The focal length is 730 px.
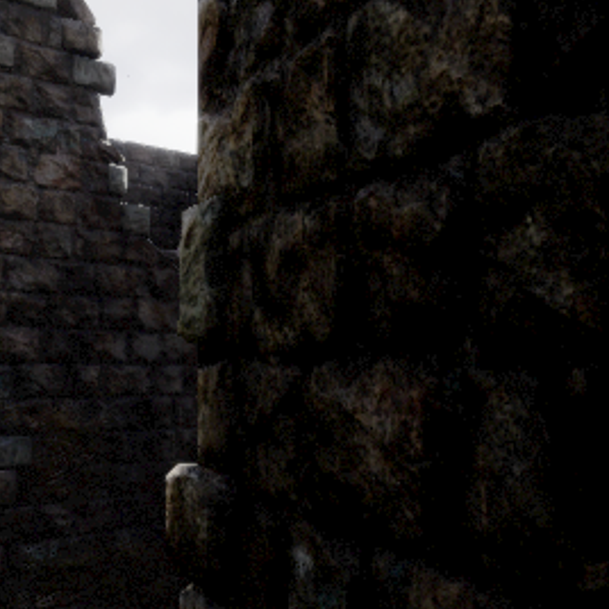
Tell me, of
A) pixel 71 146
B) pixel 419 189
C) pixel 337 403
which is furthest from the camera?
pixel 71 146

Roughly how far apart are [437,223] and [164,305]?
8685 mm

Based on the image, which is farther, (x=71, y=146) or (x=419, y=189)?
(x=71, y=146)

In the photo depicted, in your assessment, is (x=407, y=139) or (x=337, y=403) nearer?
(x=407, y=139)

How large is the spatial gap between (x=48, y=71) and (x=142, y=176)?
248 inches

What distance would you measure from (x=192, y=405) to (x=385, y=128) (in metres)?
8.66

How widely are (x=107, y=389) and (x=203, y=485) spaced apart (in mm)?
7474

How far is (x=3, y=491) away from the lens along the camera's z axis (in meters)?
8.70

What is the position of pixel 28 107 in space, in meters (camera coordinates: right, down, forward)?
(-3.11, -2.23, 9.31)

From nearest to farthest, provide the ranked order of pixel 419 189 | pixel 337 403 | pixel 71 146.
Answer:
pixel 419 189
pixel 337 403
pixel 71 146

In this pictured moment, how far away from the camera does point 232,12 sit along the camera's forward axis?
2.39 metres

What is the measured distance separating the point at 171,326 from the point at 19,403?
2024 mm

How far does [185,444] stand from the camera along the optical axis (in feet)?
32.3

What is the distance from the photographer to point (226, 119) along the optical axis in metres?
2.40

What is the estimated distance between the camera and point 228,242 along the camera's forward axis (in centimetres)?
235

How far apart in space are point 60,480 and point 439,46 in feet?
28.2

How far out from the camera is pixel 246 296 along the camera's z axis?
2216 mm

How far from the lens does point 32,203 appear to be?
922 cm

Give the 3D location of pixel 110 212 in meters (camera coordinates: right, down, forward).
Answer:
(-2.32, -1.09, 9.65)

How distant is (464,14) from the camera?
1.40m

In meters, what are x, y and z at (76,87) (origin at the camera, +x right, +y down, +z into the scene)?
(-2.66, -2.56, 9.60)

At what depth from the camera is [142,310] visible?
973 centimetres
